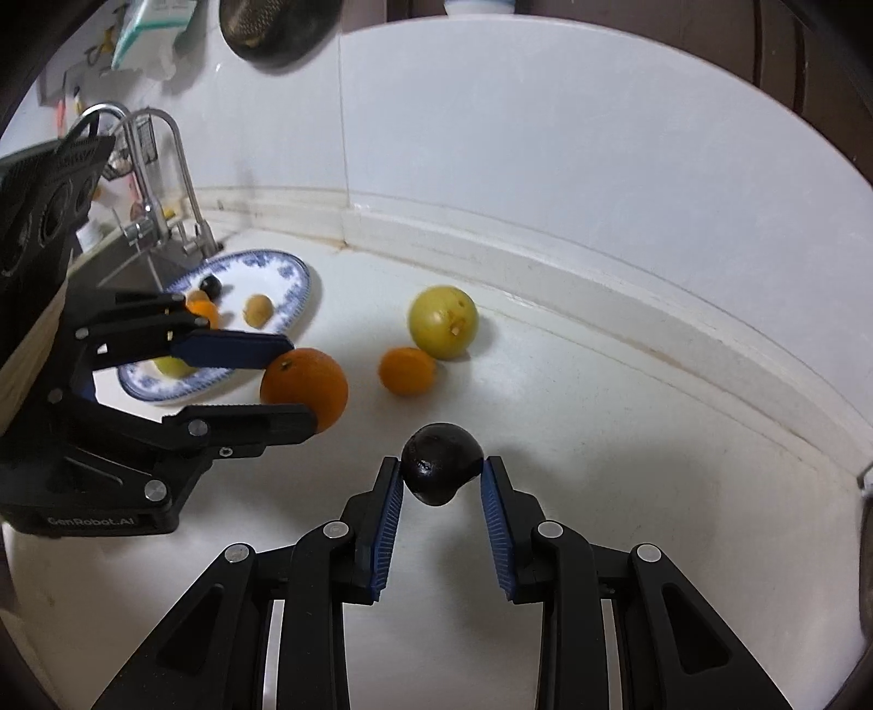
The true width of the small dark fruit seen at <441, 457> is 1.1 inches.
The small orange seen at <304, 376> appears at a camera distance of 5.2 inches.
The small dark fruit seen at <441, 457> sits 4.3 inches from the camera.
